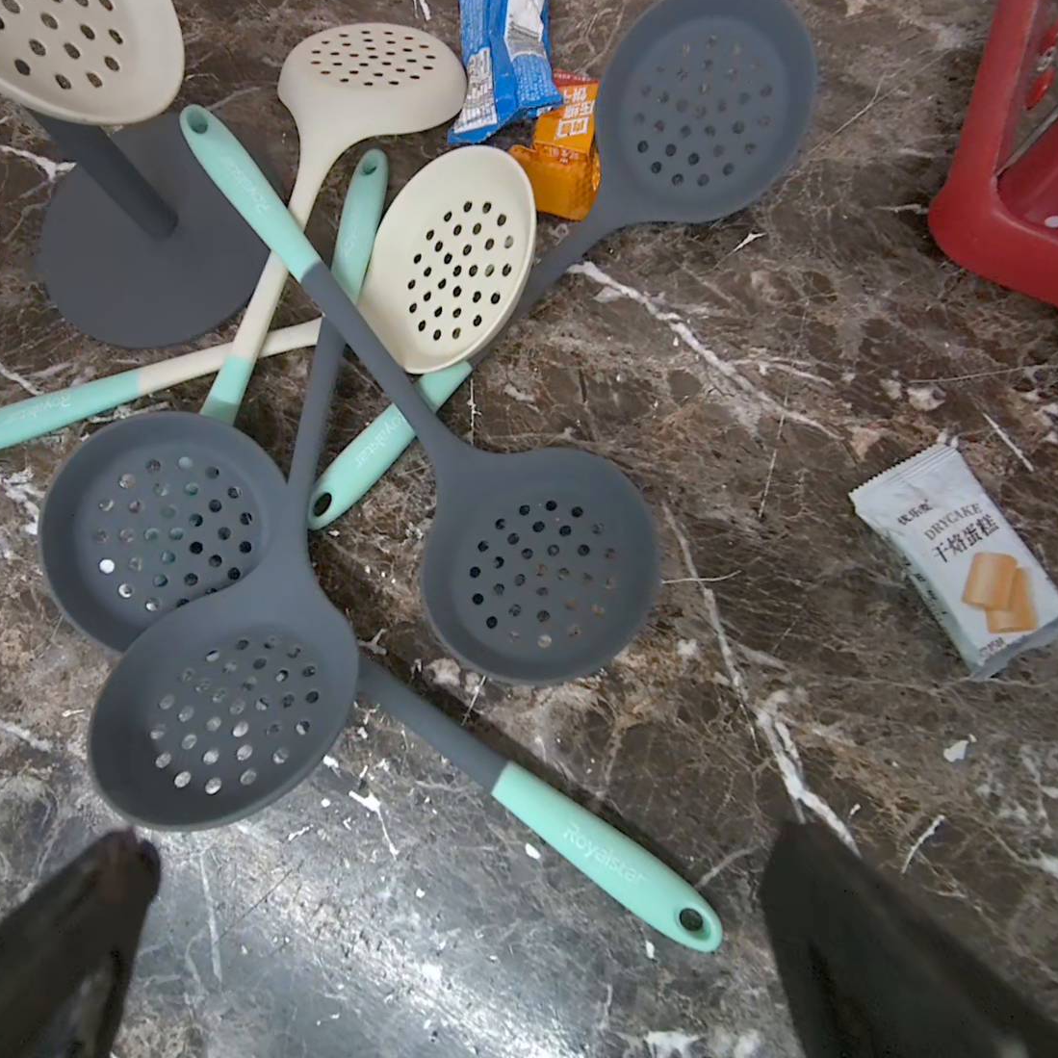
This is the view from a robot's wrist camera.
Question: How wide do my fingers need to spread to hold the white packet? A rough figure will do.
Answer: 47 millimetres

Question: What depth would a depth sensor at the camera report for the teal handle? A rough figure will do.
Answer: 258 millimetres

